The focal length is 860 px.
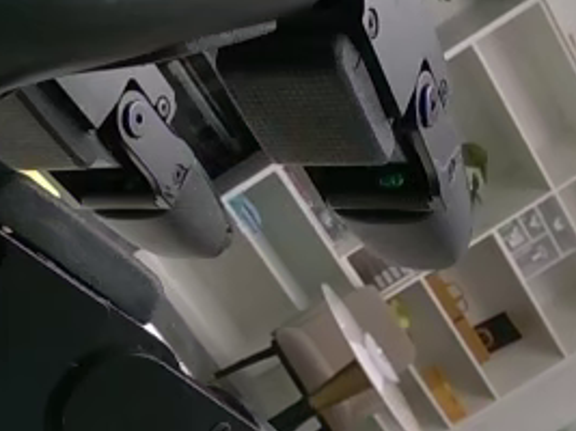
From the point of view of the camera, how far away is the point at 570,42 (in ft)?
11.867

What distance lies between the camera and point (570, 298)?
423.9 centimetres

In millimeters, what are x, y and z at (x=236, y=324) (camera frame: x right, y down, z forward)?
(-231, 494, 3883)

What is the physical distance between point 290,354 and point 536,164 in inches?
61.61

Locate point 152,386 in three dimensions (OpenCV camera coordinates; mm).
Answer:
(-16, 20, 102)

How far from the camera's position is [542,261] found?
414.5 centimetres

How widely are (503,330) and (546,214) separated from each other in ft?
2.166

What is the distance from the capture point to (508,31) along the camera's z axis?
388.2cm

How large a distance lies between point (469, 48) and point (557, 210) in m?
0.900

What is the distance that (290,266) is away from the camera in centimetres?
397.4

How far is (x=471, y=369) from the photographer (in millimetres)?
4253

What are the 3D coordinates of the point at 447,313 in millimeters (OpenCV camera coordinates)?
(781, 480, 4150)

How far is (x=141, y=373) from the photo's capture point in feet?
0.332

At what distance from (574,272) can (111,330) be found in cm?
435.4

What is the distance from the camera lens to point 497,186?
4.180 m

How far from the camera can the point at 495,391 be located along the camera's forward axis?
13.508ft
